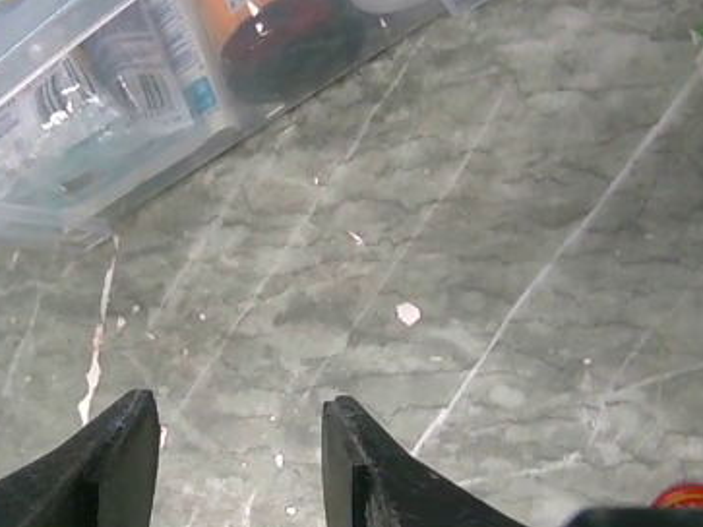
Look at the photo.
point (696, 388) depth ... 0.221 m
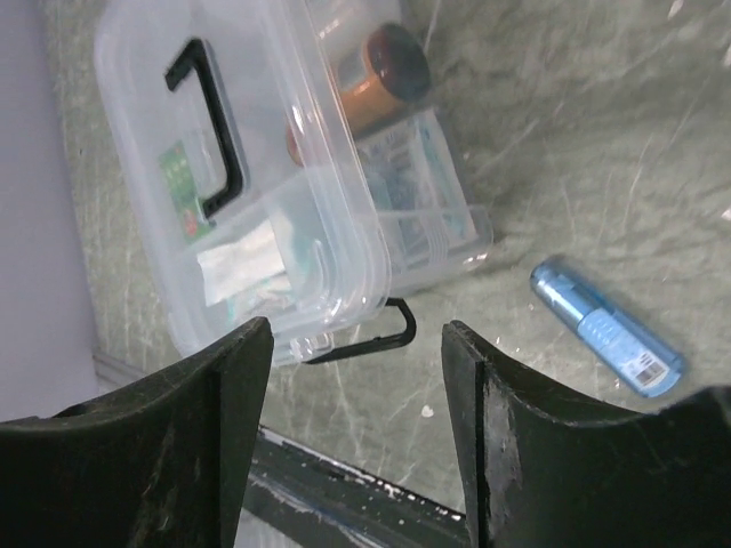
point (346, 293) depth ... 0.175 m
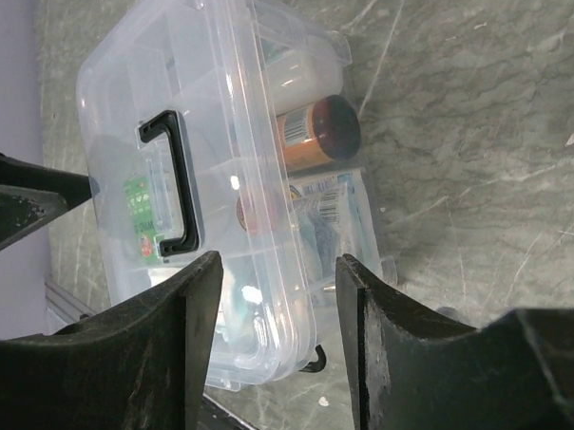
point (245, 304) depth ... 0.184 m
